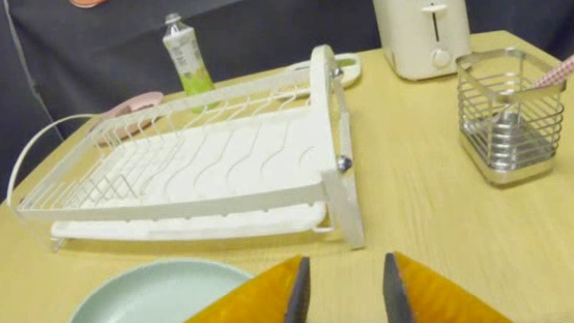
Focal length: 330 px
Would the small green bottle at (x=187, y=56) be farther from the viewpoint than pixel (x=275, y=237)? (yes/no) Yes
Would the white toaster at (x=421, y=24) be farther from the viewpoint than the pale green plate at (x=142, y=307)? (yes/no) Yes
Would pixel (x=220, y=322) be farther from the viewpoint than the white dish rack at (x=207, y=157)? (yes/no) No
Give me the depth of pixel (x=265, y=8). 71.2 centimetres
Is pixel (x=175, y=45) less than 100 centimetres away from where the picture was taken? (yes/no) Yes
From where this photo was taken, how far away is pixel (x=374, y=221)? 25.2 centimetres
